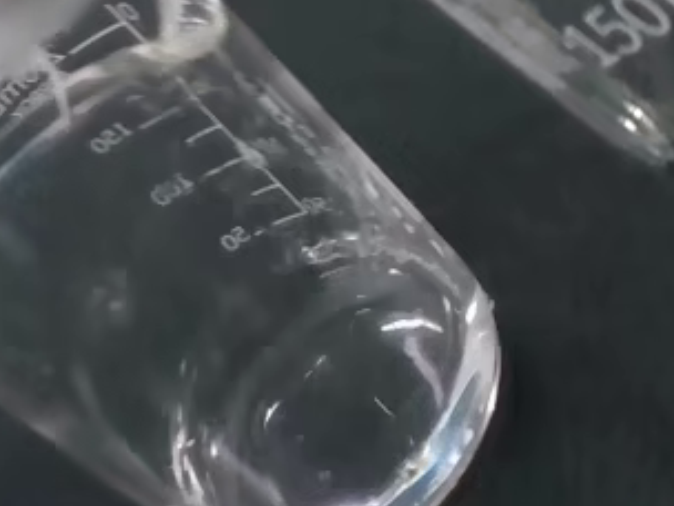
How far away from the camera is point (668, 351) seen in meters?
0.21

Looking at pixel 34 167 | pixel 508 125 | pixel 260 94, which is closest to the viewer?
pixel 34 167

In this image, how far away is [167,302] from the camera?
0.18 meters

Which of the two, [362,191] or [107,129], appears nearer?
[107,129]

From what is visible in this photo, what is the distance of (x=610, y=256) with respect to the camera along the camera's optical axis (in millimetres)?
225

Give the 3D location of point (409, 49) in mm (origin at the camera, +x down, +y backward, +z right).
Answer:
(-43, -287, 15)

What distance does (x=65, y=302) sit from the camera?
171 mm

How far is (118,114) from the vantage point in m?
0.16

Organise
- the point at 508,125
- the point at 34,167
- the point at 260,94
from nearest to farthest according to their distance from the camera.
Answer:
the point at 34,167
the point at 260,94
the point at 508,125

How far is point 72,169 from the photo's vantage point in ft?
0.52

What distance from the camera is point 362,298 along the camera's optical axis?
20.2 centimetres

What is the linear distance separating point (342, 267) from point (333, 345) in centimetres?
1.1

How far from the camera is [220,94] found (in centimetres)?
16.9

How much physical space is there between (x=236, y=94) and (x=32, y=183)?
3.0 centimetres

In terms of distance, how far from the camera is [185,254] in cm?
17.6

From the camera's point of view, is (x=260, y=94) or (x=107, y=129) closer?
(x=107, y=129)

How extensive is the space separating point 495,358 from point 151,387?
63 millimetres

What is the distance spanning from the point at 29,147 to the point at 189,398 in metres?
0.05

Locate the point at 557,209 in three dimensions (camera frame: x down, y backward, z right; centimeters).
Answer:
(-0.8, -23.7, 3.8)

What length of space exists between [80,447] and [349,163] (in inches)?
2.24

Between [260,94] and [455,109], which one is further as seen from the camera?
[455,109]

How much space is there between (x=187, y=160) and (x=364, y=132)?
0.372ft

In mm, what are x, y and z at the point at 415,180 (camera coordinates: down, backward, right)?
(-14, -262, 15)
